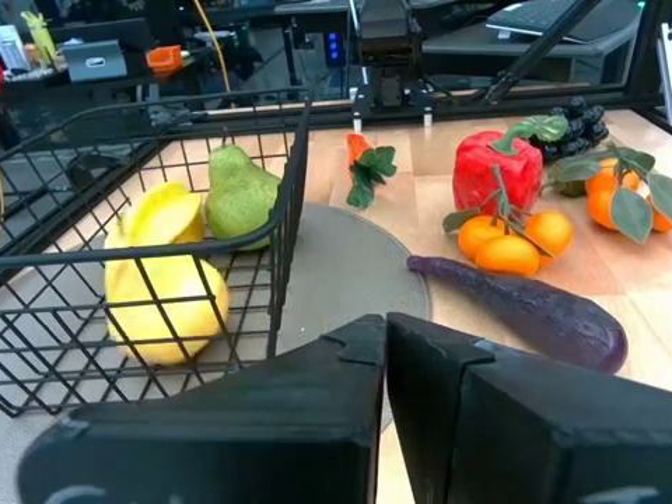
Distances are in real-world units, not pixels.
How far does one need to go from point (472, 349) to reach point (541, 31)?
87.0 cm

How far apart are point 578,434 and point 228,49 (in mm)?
2888

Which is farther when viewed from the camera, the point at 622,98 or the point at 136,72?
the point at 136,72

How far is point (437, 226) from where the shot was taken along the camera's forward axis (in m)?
0.434

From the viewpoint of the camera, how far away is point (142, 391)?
11.40 inches

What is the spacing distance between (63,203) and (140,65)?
184.7 centimetres

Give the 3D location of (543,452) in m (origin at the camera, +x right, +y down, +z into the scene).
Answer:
(0.020, 0.020, 0.043)

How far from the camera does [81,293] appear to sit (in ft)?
1.288

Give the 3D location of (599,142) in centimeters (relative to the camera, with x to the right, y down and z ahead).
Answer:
(32.5, -13.5, 54.9)

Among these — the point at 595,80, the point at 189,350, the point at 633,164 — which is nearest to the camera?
the point at 189,350

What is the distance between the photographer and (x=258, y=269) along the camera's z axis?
1.279 feet

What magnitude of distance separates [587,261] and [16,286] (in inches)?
19.63

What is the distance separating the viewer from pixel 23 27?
2.524 meters

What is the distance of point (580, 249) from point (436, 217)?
132mm

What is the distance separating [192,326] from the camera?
27.5 centimetres

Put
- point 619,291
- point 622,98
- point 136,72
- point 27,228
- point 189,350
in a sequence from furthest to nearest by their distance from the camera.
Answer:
point 136,72, point 622,98, point 27,228, point 619,291, point 189,350

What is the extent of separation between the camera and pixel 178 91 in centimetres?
218.0

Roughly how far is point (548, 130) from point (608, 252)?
0.181 metres

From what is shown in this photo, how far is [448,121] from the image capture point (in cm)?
70.4

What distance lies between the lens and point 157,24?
222.0 cm

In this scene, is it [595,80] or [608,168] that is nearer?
[608,168]

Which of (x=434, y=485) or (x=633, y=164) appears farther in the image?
(x=633, y=164)

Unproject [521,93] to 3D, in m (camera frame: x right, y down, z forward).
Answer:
(0.302, -0.259, 0.731)
